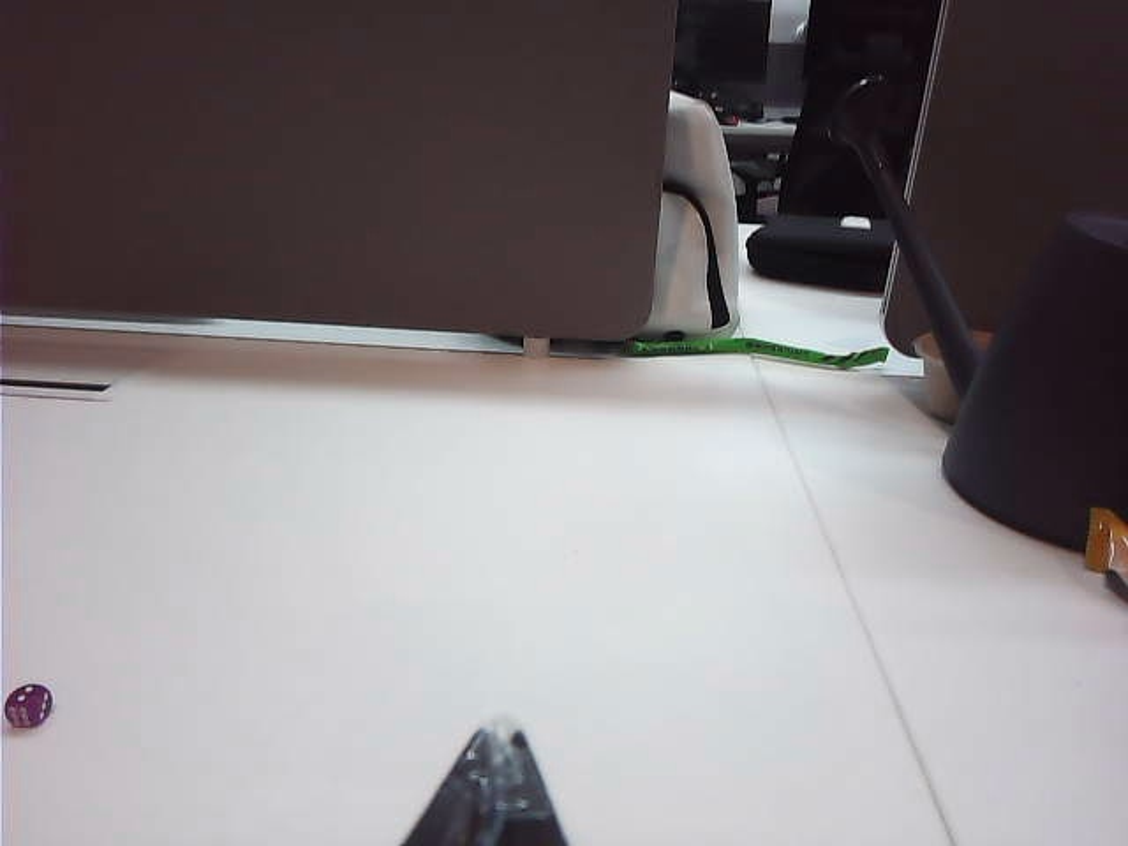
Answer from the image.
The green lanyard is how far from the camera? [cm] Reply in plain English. It's about 75.0cm away.
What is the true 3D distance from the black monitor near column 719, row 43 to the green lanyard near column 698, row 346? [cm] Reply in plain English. Just about 321.0cm.
